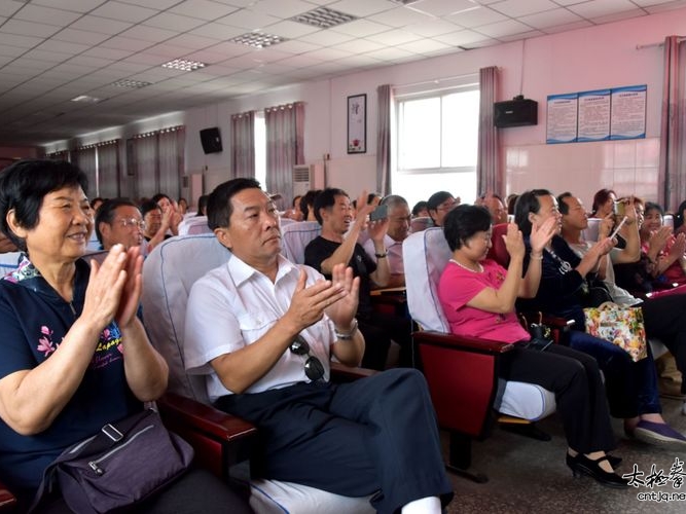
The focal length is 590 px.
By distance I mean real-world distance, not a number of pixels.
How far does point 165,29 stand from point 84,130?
870cm

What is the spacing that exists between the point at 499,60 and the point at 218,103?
18.3ft

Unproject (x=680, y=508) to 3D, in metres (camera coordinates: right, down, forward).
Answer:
(1.26, 0.94, 2.18)

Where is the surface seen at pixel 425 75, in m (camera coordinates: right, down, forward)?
(1.05, -2.33, 7.52)

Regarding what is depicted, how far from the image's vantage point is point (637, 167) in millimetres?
5917

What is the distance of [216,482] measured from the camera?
1389 millimetres

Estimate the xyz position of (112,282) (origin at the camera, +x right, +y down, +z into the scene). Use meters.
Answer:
(-0.46, 0.05, 1.18)

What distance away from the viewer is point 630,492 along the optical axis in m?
2.27

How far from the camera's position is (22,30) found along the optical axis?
611 cm

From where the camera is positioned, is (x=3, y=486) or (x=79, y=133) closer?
(x=3, y=486)

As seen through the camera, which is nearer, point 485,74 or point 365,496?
point 365,496

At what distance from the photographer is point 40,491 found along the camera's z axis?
1.25 meters

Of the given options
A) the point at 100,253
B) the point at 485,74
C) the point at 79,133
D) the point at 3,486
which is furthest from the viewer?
the point at 79,133

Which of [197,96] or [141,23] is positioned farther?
[197,96]

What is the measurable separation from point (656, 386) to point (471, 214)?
48.1 inches

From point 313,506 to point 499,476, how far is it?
1.22 m

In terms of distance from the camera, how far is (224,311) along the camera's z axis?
1.70m

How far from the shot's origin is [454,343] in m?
2.36

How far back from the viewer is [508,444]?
2747 millimetres

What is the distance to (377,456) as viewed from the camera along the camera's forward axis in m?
1.47

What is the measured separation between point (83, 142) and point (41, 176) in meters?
15.1

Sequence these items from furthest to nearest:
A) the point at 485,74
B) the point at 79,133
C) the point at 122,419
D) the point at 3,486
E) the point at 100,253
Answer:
the point at 79,133
the point at 485,74
the point at 100,253
the point at 122,419
the point at 3,486

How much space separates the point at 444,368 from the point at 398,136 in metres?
5.98
